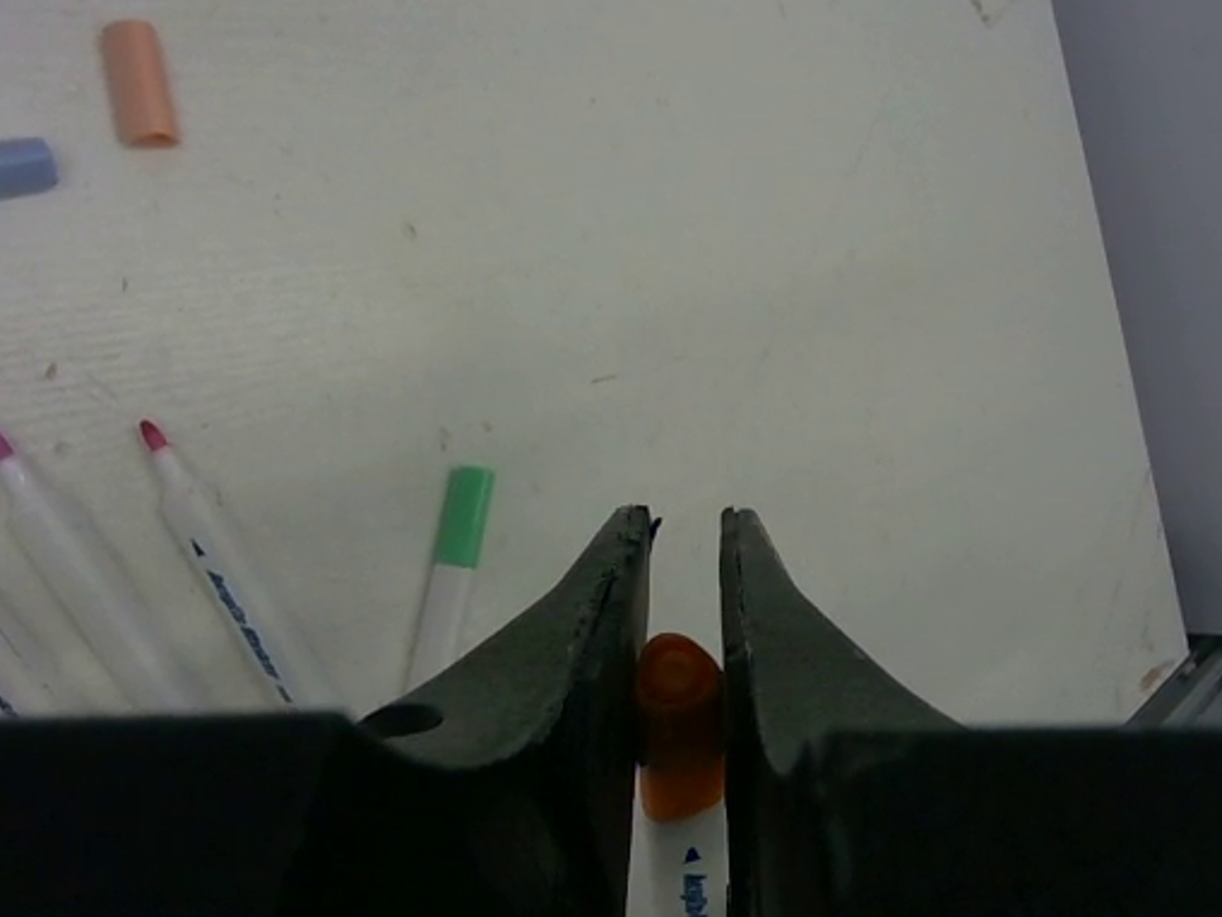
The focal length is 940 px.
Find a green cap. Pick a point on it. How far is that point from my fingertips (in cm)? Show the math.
Where the fingertips would meet: pixel (699, 530), depth: about 14.8 cm
Green cap: pixel (465, 506), depth: about 28.5 cm
Forward = object depth - fingertip depth = 28.5 - 14.8 = 13.7 cm
Right of the fingertips: about -7.9 cm
Down from the fingertips: about 1.5 cm
Distance = sqrt(forward^2 + right^2 + down^2) = sqrt(13.7^2 + (-7.9)^2 + 1.5^2) = 15.9 cm
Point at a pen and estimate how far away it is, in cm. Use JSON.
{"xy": [58, 537], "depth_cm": 21.8}
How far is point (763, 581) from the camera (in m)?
0.112
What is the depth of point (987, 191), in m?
0.516
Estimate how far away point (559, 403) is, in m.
0.319
